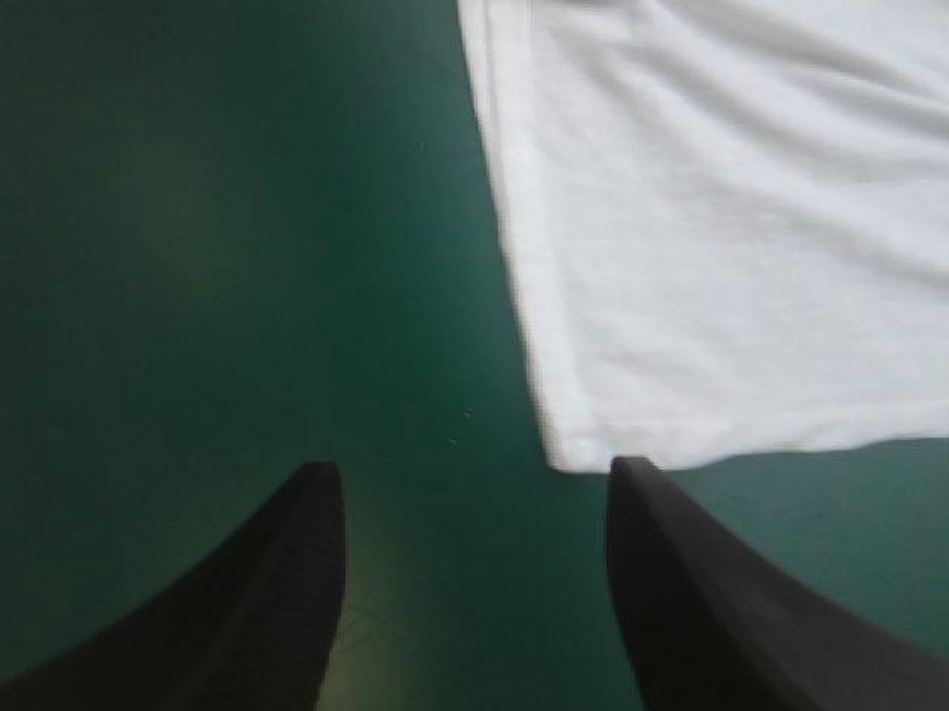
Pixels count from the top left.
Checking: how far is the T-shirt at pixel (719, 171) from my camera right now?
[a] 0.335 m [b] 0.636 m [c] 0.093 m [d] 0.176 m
[a] 0.335 m
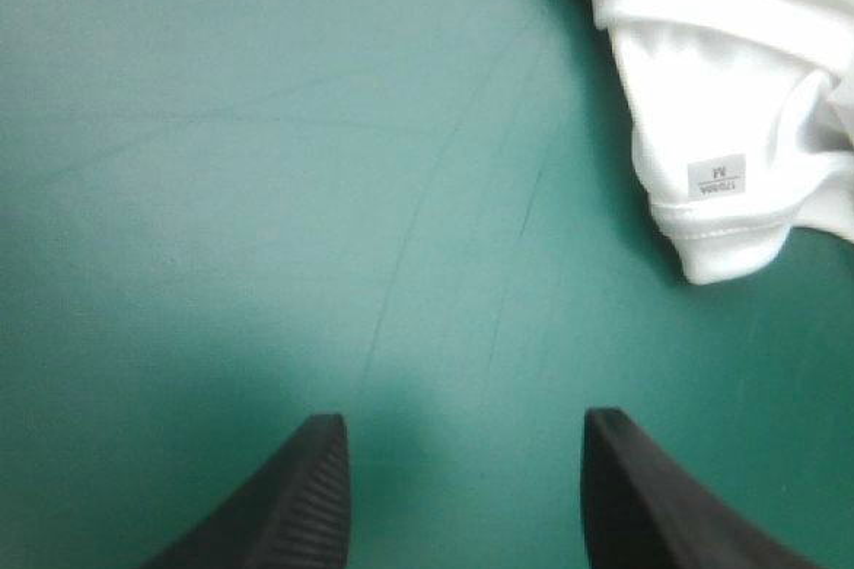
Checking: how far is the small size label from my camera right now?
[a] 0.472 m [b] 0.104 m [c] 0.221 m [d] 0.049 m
[c] 0.221 m
